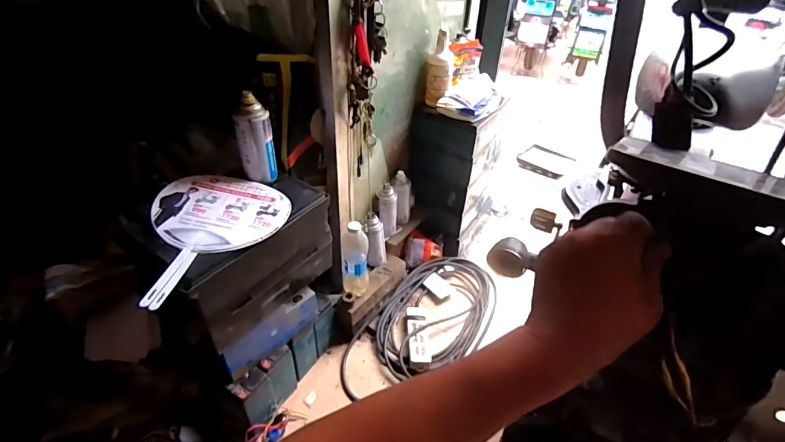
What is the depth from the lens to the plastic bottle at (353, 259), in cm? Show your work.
Opposite edges: (354, 220), (355, 297)
Actual size across the line of sight ≈ 19.5 cm
Size in pixels = √((355 − 354)² + (297 − 220)²) = 77 px
Focal length ≈ 420 px
Depth = focal length × actual size ÷ size in pixels = 420 × 19.5 ÷ 77 = 106.4 cm
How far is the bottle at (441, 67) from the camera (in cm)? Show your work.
Opposite edges: (441, 28), (436, 106)
Actual size across the line of sight ≈ 21.5 cm
Size in pixels = √((441 − 436)² + (106 − 28)²) = 78 px
Depth = focal length × actual size ÷ size in pixels = 420 × 21.5 ÷ 78 = 115.8 cm
